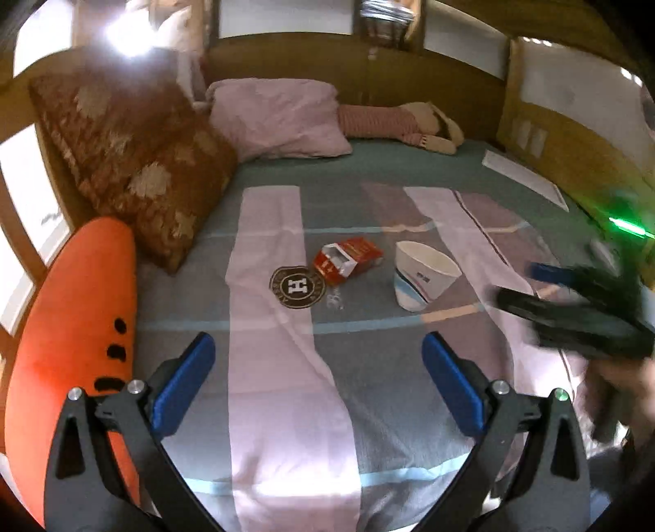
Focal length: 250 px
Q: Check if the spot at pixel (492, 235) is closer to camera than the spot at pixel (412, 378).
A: No
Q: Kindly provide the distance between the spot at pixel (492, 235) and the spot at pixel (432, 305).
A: Roughly 0.305 m
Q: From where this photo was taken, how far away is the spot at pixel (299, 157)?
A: Roughly 0.744 m
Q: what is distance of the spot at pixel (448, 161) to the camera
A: Roughly 0.844 m
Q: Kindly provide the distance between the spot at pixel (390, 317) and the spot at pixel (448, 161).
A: Roughly 0.819 m
